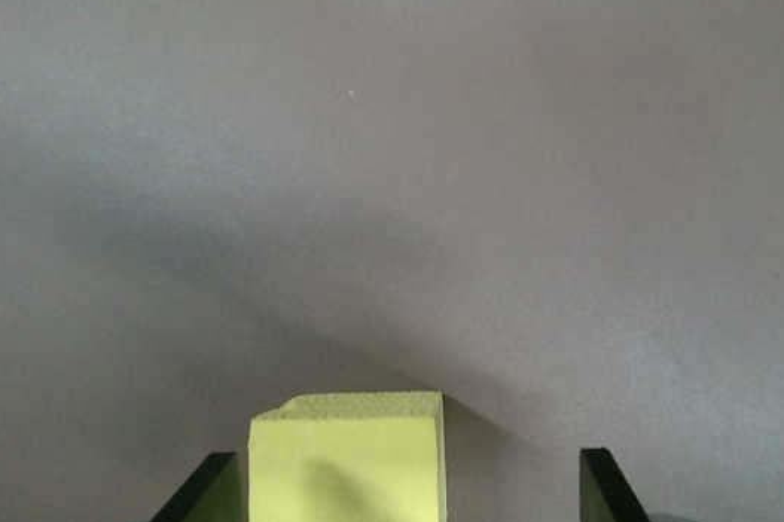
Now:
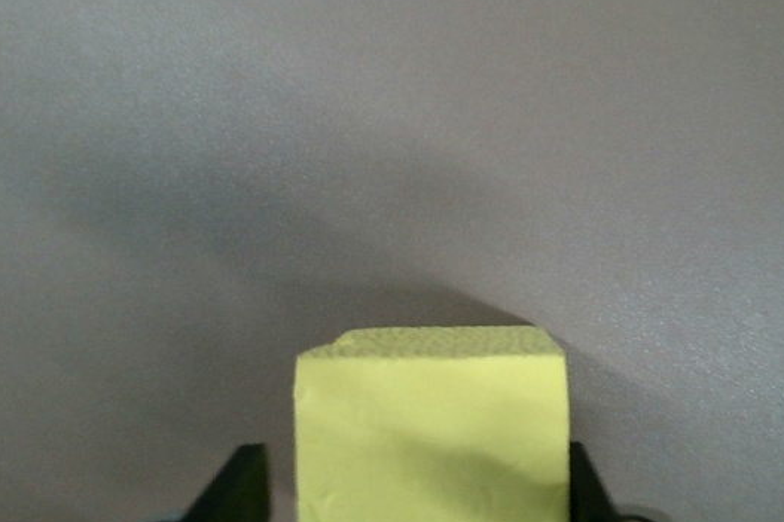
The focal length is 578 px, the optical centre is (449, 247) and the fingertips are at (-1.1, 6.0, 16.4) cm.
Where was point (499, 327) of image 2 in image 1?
[409, 393]
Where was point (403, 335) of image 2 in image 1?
[335, 400]
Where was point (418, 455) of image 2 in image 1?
[334, 492]
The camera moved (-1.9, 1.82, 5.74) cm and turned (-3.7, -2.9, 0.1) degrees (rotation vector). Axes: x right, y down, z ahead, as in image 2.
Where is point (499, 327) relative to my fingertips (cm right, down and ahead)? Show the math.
Same point in image 1: (409, 393)
Lens distortion: small
Corrected for the turn = (409, 393) rotated by (3.7, 2.9, -0.1) degrees = (439, 354)
Parallax in x = 439 − 499 = -60 px
Pixels from centre = 439 − 449 = -10 px
Depth = (focal length × move right − pixels from centre × move ahead) / parallax = (578 × (-1.9) − (-10) × 5.74) / (-60) = (-1098.2 − (-57.4)) / (-60) = -1040.8 / (-60) = 17.3 cm
Right of the camera = (x − centre x) × depth / focal length = (499 − 449) × 17.3 / 578 = 1.5 cm
Down from the camera = (y − centre y) × depth / focal length = (327 − 247) × 17.3 / 578 = 2.4 cm
Offset = (right, down, depth) − fingertips = (1.5, 2.4, 17.3) − (-1.1, 6.0, 16.4) = (2.6, -3.6, 0.9) cm
Between the fingers? no
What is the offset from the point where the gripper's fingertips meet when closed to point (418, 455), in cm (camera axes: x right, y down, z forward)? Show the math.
Same point in image 1: (334, 492)
Lens distortion: small
Corrected for the turn = (334, 492) rotated by (3.7, 2.9, -0.1) degrees = (367, 447)
Parallax in x = 367 − 418 = -51 px
Pixels from centre = 367 − 449 = -82 px
Depth = (focal length × move right − pixels from centre × move ahead) / parallax = (578 × (-1.9) − (-82) × 5.74) / (-51) = (-1098.2 − (-470.68)) / (-51) = -627.52 / (-51) = 12.3 cm
Right of the camera = (x − centre x) × depth / focal length = (418 − 449) × 12.3 / 578 = -0.7 cm
Down from the camera = (y − centre y) × depth / focal length = (455 − 247) × 12.3 / 578 = 4.4 cm
Offset = (right, down, depth) − fingertips = (-0.7, 4.4, 12.3) − (-1.1, 6.0, 16.4) = (0.4, -1.6, -4.1) cm
Between the fingers? no
